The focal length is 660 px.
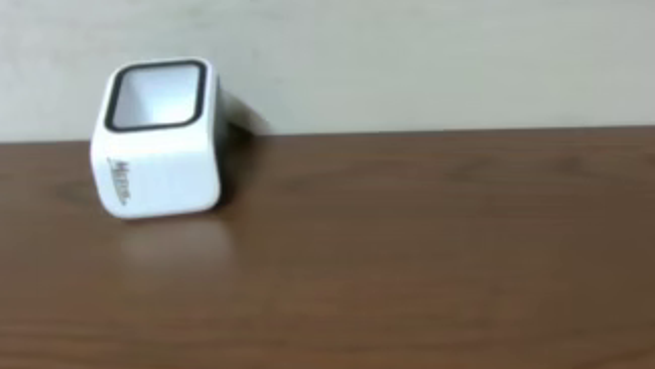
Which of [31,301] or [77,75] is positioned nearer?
[31,301]

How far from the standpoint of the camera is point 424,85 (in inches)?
23.19

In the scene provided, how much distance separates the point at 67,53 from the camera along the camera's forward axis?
64.1cm

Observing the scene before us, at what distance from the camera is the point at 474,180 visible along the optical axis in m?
0.515

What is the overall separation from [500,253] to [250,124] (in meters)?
0.302

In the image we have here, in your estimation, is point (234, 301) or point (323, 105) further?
point (323, 105)

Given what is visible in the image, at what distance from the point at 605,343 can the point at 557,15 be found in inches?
12.37

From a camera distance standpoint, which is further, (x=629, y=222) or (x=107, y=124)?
(x=107, y=124)

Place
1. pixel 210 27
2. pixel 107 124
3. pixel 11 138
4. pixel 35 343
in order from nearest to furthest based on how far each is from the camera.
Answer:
1. pixel 35 343
2. pixel 107 124
3. pixel 210 27
4. pixel 11 138

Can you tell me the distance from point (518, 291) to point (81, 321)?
0.866ft

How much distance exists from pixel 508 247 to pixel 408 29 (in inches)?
9.17

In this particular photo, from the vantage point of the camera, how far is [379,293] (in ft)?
1.309

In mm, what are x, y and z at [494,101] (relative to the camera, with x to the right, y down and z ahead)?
(153, -75, 584)

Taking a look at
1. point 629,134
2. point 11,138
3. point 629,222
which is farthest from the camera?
point 11,138

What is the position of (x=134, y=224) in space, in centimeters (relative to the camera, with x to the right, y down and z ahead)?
(-14.1, 3.1, 51.8)

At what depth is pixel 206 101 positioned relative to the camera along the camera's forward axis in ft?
1.713

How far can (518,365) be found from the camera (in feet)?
1.072

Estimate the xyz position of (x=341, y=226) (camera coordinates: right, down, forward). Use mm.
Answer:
(12, 31, 476)

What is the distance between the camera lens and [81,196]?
1.874ft

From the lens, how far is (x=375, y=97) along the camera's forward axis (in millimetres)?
603

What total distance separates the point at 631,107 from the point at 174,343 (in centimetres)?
43.3

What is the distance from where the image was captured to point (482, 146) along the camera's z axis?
56.6cm

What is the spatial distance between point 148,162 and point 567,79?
0.353 m
